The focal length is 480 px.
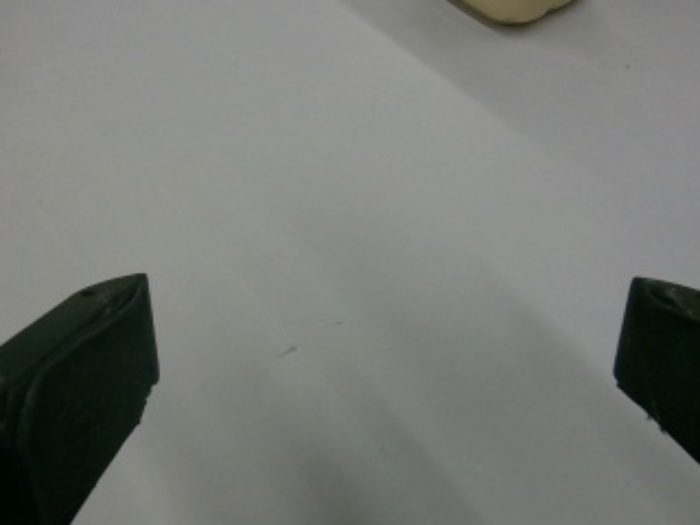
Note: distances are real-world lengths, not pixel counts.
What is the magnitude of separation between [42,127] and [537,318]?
0.213 m

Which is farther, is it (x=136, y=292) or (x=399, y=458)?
(x=399, y=458)

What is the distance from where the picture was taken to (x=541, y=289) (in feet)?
0.563

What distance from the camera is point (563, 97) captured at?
0.225 metres

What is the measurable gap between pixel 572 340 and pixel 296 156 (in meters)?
0.126

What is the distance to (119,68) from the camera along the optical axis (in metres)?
0.220

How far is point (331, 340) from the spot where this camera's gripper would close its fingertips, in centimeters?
5.1

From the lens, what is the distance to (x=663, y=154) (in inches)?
8.23

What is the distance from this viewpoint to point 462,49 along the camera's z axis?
0.787 feet

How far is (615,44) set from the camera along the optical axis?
0.812 ft

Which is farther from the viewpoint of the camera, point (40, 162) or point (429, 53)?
point (429, 53)

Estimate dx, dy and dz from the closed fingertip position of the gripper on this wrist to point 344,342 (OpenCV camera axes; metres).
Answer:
(-0.009, 0.020, 0.045)

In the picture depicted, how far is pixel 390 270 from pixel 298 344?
43 mm

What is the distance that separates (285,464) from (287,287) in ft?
0.190

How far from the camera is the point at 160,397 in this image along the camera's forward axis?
14.6 cm

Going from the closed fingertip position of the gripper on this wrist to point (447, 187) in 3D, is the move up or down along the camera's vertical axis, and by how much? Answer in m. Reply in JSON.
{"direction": "up", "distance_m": 0.037}

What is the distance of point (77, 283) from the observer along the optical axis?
0.536 feet

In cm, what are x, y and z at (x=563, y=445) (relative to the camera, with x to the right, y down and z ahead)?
(6.5, 5.6, 14.5)

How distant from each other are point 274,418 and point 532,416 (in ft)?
0.262

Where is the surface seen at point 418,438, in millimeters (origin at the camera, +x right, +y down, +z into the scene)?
(21, 53, 144)

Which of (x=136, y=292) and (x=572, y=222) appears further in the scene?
(x=572, y=222)

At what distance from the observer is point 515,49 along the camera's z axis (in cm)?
24.2

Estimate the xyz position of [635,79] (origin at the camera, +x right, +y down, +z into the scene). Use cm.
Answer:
(14.1, -9.0, 23.4)

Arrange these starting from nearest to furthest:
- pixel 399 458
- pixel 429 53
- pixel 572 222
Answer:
pixel 399 458, pixel 572 222, pixel 429 53

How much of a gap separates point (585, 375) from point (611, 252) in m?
0.053

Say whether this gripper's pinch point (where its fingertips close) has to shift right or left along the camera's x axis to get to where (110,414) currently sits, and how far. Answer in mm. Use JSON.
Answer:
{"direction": "left", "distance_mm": 44}

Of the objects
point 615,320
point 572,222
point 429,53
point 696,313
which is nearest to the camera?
point 696,313
